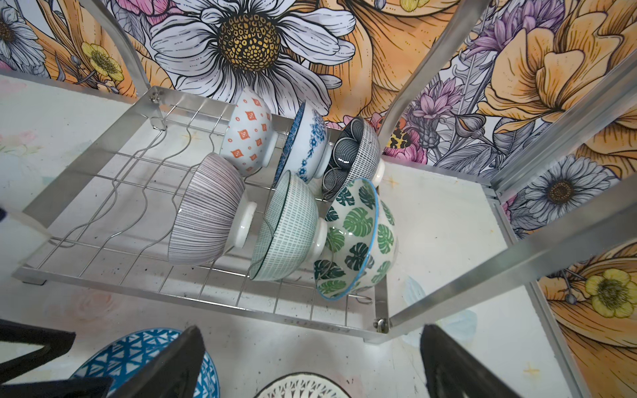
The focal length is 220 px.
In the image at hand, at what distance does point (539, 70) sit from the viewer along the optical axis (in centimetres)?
34.7

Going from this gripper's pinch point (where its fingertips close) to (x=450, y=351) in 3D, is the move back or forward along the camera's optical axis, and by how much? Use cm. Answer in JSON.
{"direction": "back", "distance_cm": 1.9}

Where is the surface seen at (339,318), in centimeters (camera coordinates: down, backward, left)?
(12.5, -27.5, -3.3)

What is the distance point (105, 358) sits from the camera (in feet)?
0.562

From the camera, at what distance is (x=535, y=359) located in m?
0.289

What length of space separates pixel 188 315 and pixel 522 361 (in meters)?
0.417

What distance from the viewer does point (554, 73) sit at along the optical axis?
1.144 ft

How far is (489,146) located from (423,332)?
1.680 ft

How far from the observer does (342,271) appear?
0.265 metres

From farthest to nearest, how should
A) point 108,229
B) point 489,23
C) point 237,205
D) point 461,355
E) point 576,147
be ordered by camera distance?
point 576,147
point 489,23
point 108,229
point 237,205
point 461,355

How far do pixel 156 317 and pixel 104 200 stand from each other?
0.182m

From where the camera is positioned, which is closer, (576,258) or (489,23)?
(576,258)

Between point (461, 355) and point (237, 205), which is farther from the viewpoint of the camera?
point (237, 205)

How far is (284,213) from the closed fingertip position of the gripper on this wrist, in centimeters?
10.7

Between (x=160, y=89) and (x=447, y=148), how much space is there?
1.798 feet

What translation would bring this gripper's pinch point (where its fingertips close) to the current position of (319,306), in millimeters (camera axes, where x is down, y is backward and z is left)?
(61, -185, -9)

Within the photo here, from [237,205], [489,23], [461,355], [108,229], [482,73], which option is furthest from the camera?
[482,73]

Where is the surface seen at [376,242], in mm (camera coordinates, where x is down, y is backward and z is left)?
(25, -183, -52)

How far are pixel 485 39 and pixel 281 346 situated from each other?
481mm

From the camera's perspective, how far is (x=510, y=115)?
1.326 feet

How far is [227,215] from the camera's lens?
0.204 meters

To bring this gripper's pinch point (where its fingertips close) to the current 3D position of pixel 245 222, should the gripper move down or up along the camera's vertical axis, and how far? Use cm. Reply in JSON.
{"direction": "up", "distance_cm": 4.0}

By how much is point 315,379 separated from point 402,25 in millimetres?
429

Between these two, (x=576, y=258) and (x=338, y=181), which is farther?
(x=338, y=181)

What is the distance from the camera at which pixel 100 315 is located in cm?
23.6

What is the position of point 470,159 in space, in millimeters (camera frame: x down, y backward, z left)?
(-105, -486, -346)

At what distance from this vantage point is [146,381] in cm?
6.5
